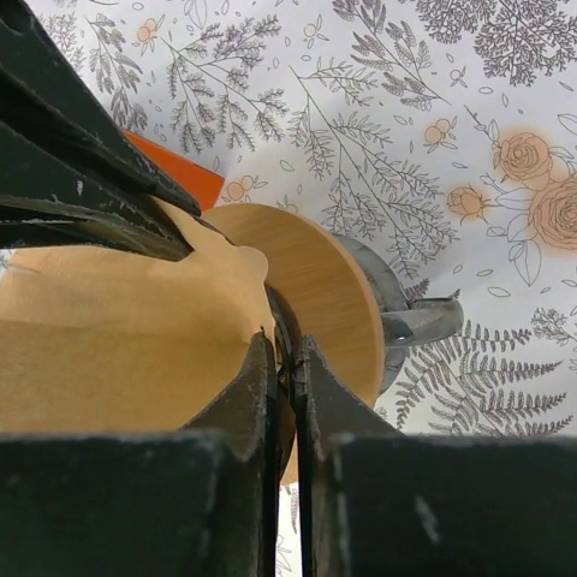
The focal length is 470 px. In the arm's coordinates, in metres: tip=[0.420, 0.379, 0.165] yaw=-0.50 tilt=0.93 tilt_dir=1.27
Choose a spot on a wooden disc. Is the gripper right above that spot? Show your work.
Wooden disc: at (325, 287)
Going straight down, the gripper lands at: (352, 323)
Gap right in the picture ≈ 0.007 m (as if seen from straight overhead; perspective puts the point's pixel left of the landing spot)
Gap up in the picture ≈ 0.019 m
Picture right, in the arm's axes = (cos(yaw), sin(yaw)) = (cos(-0.50), sin(-0.50)) = (0.878, -0.479)
Picture up, in the arm's axes = (-sin(yaw), cos(yaw)) = (0.479, 0.878)
Move = gap right * picture right + gap up * picture up = 0.007 * (0.878, -0.479) + 0.019 * (0.479, 0.878) = (0.015, 0.013) m
Goal = tip + move = (0.420, 0.379) + (0.015, 0.013) = (0.435, 0.392) m
Distance to move = sqrt(0.015^2 + 0.013^2) = 0.01985 m
Lined up (within 0.02 m)? 0.01985 < 0.02, so yes
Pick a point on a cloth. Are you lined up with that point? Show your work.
Cloth: at (493, 141)
Going straight down, the gripper lands at: (352, 323)
Gap right in the picture ≈ 0.085 m
Gap up in the picture ≈ 0.106 m
Picture right, in the arm's axes = (cos(yaw), sin(yaw)) = (cos(-0.50), sin(-0.50)) = (0.878, -0.479)
Picture up, in the arm's axes = (-sin(yaw), cos(yaw)) = (0.479, 0.878)
Move = gap right * picture right + gap up * picture up = 0.085 * (0.878, -0.479) + 0.106 * (0.479, 0.878) = (0.125, 0.052) m
Goal = tip + move = (0.420, 0.379) + (0.125, 0.052) = (0.545, 0.431) m
Distance to move = sqrt(0.125^2 + 0.052^2) = 0.135 m
Lined up (within 0.02 m)? 0.135 >= 0.02, so no
